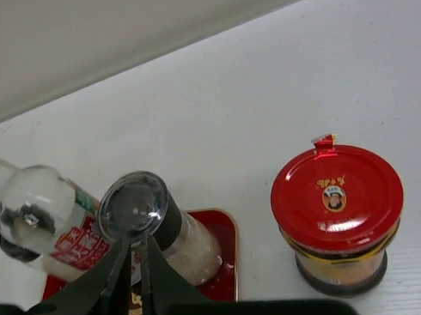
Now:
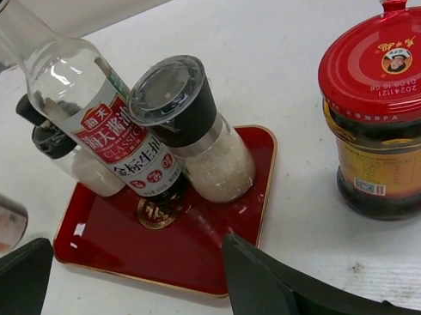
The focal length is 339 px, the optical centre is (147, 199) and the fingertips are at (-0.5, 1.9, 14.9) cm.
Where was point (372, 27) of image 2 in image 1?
[309, 161]
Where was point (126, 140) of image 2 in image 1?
[99, 250]
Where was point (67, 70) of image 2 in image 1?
[34, 200]
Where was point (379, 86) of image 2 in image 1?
[324, 222]
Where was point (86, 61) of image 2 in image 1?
[51, 189]
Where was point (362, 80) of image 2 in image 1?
[308, 214]
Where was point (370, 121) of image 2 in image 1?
[318, 251]
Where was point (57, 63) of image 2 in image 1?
[23, 196]
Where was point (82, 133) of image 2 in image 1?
[56, 253]
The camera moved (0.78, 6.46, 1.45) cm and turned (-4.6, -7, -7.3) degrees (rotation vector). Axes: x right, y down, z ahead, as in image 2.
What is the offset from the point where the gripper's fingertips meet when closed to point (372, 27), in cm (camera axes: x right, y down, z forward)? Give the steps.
Same point in image 1: (309, 161)
Lens distortion: small
Without the rotation = (309, 161) rotated by (4.6, 7, 7.3) degrees = (371, 155)
Disparity in y = 155 - 27 = 128 px
Pixels from centre = 155 - 199 = -44 px
Depth = (focal length · move down - pixels from centre · move ahead) / disparity = (339 · 6.46 - (-44) · 1.45) / 128 = (2189.94 - (-63.8)) / 128 = 2253.74 / 128 = 17.6 cm
Right of the camera ≈ 11.9 cm
Down from the camera ≈ -9.1 cm
From the fingertips = (right, down, depth) - fingertips = (11.9, -9.1, 17.6) - (-0.5, 1.9, 14.9) = (12.4, -11.0, 2.7) cm
If I closed now, would that point be between the fingertips? no
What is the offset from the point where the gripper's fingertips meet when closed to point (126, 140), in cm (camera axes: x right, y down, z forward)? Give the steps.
Same point in image 1: (99, 250)
Lens distortion: small
Without the rotation = (99, 250) rotated by (4.6, 7, 7.3) degrees = (137, 218)
Disparity in y = 218 - 140 = 78 px
Pixels from centre = 218 - 199 = 19 px
Depth = (focal length · move down - pixels from centre · move ahead) / disparity = (339 · 6.46 - 19 · 1.45) / 78 = (2189.94 - 27.55) / 78 = 2162.39 / 78 = 27.7 cm
Right of the camera = (x - centre x) · depth / focal length = (126 - 147) · 27.7 / 339 = -1.7 cm
Down from the camera = (y - centre y) · depth / focal length = (140 - 199) · 27.7 / 339 = -4.8 cm
From the fingertips = (right, down, depth) - fingertips = (-1.7, -4.8, 27.7) - (-0.5, 1.9, 14.9) = (-1.2, -6.7, 12.8) cm
If I closed now, would that point be between the fingertips? no
